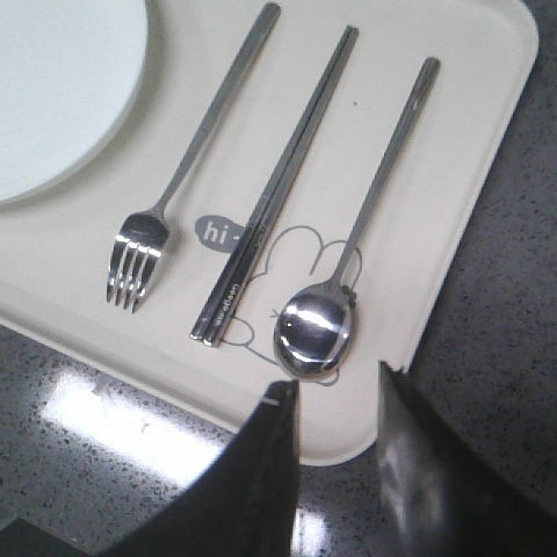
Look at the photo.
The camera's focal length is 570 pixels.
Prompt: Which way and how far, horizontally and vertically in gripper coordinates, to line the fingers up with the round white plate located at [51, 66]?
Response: left by 16.2cm, up by 6.2cm

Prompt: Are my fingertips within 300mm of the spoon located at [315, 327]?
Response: yes

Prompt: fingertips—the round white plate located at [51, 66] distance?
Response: approx. 29.9cm

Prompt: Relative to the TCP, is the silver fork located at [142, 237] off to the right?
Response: no

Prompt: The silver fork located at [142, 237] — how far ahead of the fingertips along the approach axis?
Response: approx. 17.0cm

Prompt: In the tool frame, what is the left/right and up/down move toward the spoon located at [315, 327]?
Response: left by 1.2cm, down by 5.3cm

